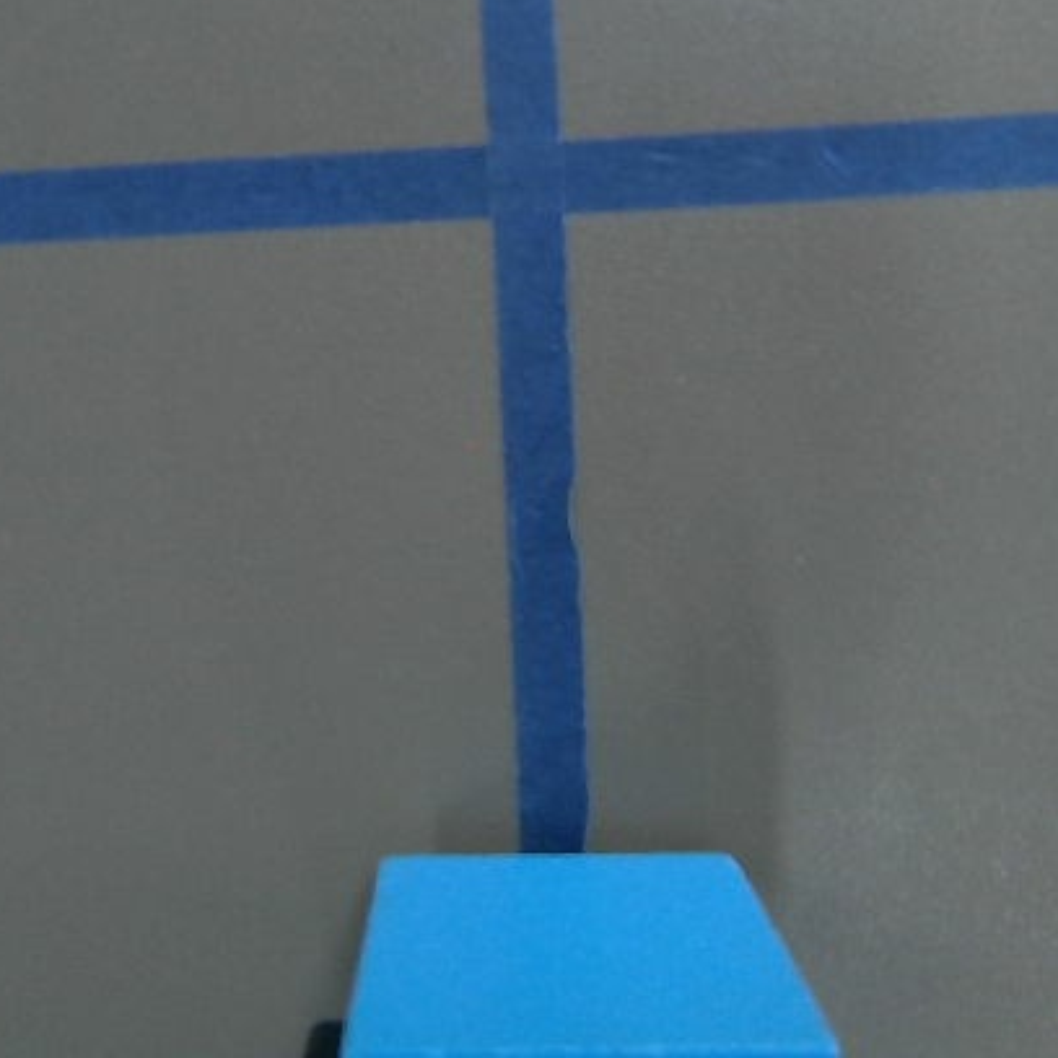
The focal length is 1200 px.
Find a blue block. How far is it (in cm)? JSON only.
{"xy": [561, 955], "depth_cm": 13.5}
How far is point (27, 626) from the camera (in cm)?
17.1
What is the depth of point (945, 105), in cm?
16.3
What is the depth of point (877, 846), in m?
0.17
